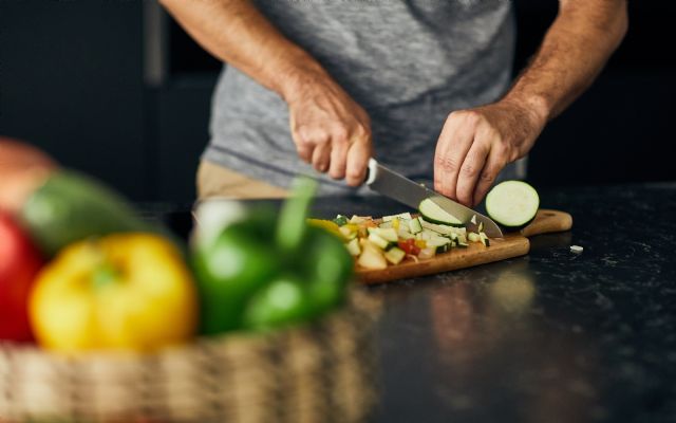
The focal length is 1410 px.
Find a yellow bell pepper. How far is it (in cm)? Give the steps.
Location: (114, 295)
Edge pixels: (30, 306), (194, 289)
Span in pixels = √((194 - 30)² + (306 - 289)²) = 165 px
Real span ≈ 9.4 cm
Depth = focal length × real span / span in pixels = 1410 × 9.4 / 165 = 80.3 cm
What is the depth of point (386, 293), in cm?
119.8
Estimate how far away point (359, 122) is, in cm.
151.3
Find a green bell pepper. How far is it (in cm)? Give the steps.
Location: (271, 270)
Edge pixels: (202, 301), (339, 240)
Span in pixels = √((339 - 202)² + (301 - 240)²) = 150 px
Real span ≈ 8.8 cm
Depth = focal length × real span / span in pixels = 1410 × 8.8 / 150 = 82.7 cm
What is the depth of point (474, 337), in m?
1.070
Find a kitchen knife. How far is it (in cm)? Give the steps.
Location: (423, 192)
Edge pixels: (368, 172), (502, 232)
Span in pixels = √((502 - 368)² + (232 - 172)²) = 147 px
Real span ≈ 14.7 cm
Depth = focal length × real span / span in pixels = 1410 × 14.7 / 147 = 141.0 cm
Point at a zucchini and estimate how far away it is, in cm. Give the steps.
Location: (77, 213)
Edge pixels: (22, 210), (172, 238)
Span in pixels = √((172 - 22)² + (238 - 210)²) = 153 px
Real span ≈ 9.2 cm
Depth = focal length × real span / span in pixels = 1410 × 9.2 / 153 = 84.8 cm
